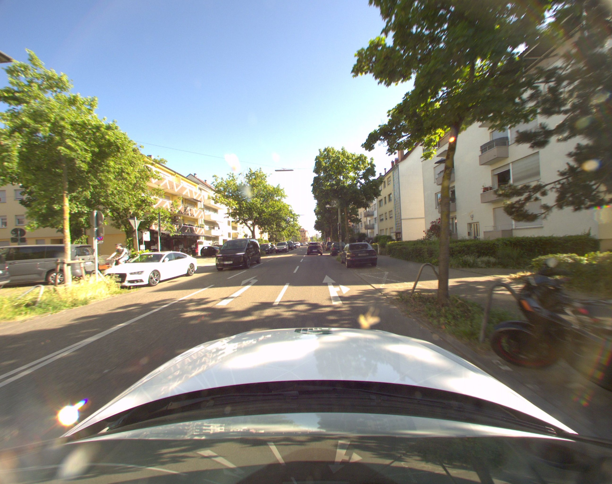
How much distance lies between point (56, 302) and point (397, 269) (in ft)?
40.1

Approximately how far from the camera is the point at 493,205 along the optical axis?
56.0 ft

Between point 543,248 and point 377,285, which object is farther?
point 543,248

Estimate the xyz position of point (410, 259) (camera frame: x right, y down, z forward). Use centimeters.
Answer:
(631, 119, 1443)

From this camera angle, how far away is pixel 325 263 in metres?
15.8

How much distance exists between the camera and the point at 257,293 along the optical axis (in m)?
6.91

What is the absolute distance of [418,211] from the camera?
33.0 m

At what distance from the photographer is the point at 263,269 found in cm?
1318

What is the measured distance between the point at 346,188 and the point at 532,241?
399 inches

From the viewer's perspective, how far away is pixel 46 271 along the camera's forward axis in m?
10.7

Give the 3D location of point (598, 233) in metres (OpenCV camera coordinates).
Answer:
(13.78, -0.32, 10.95)

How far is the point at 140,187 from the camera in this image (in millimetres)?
17905

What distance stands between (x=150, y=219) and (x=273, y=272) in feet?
58.6

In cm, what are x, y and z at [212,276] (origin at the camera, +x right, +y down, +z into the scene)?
(-487, 177, 1143)

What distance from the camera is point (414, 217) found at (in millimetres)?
33041

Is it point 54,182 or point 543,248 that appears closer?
point 54,182

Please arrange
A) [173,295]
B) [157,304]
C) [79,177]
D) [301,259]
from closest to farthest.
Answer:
[157,304] → [173,295] → [79,177] → [301,259]

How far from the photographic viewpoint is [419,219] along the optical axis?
3303 centimetres

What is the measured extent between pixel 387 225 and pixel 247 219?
23731 mm

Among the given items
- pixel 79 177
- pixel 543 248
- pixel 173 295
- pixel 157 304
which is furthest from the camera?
pixel 543 248

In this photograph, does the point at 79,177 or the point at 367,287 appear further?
the point at 79,177

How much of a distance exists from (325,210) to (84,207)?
25.0 meters

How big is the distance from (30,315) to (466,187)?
25893mm
